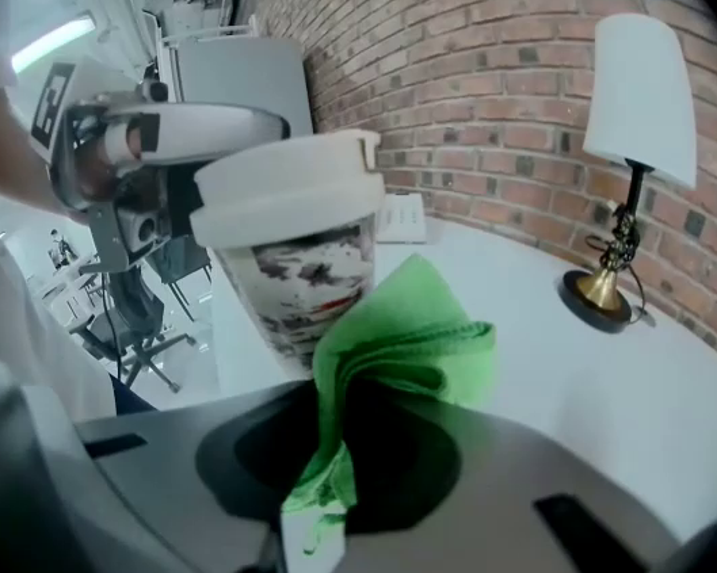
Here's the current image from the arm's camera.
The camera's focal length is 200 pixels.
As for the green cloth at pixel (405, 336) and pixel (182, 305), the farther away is pixel (182, 305).
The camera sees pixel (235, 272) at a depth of 7.0 cm.
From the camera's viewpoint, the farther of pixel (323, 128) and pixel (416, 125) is pixel (323, 128).
